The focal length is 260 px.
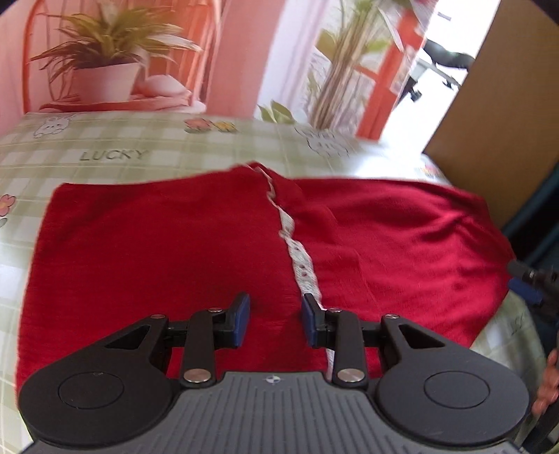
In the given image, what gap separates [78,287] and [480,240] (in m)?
0.517

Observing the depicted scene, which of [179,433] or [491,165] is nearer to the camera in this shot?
[179,433]

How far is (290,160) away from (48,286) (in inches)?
13.27

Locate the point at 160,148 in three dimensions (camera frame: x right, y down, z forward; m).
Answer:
(-0.153, -0.120, 0.322)

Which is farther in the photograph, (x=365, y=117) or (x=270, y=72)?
(x=365, y=117)

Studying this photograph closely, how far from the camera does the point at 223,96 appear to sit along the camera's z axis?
495 millimetres

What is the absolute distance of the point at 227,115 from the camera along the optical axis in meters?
0.532

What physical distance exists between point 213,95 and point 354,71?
1.045 ft

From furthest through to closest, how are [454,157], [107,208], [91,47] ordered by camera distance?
[454,157]
[91,47]
[107,208]

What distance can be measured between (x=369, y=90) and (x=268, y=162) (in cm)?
39.7

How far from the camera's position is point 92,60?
0.327 metres

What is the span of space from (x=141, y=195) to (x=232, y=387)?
0.712 ft

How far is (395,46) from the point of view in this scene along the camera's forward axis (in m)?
0.450

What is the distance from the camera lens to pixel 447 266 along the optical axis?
28.7 cm

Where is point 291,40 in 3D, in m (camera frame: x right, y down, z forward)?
(0.036, -0.393, 0.420)

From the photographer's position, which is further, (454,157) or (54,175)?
(454,157)

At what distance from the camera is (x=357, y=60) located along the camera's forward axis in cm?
47.5

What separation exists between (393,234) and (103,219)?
1.011ft

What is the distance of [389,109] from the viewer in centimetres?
60.3

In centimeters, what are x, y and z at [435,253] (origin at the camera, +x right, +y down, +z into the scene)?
(20.9, 1.9, 29.7)

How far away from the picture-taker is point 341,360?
0.067 meters

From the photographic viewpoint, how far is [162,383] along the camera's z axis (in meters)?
0.055

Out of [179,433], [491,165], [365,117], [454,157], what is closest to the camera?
[179,433]
